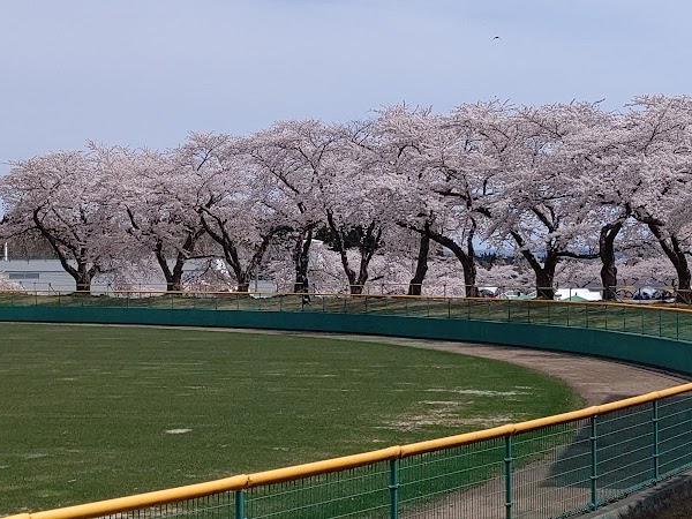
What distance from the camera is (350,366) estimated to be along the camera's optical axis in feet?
119

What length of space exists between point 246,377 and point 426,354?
11.4 meters

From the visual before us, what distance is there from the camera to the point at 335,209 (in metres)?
71.2

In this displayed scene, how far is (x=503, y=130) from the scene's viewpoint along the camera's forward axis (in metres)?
67.0

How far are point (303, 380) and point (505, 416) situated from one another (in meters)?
9.11

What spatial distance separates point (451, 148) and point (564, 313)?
23205 mm

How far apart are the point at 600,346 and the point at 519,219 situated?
2119 centimetres

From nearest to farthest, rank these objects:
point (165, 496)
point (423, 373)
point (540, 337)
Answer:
point (165, 496) → point (423, 373) → point (540, 337)

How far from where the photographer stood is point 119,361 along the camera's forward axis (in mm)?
37565

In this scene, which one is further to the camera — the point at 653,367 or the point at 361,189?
the point at 361,189

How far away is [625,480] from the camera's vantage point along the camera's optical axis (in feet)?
43.5

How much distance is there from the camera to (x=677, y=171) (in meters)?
53.6

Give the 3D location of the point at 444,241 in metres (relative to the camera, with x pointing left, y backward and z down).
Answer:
(-5.60, -66.09, -1.01)

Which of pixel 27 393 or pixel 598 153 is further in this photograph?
pixel 598 153

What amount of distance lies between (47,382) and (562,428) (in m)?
21.0

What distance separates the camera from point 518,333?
154 ft

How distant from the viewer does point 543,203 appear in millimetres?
60510

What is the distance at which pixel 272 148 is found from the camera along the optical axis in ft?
253

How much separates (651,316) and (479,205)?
27.4m

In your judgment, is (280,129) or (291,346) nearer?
(291,346)

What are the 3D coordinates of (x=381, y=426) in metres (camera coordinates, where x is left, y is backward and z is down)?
(-0.65, -21.63, 3.10)

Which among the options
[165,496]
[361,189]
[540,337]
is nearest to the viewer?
[165,496]

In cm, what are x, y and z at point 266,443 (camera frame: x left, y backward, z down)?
(132, -1948, 308)
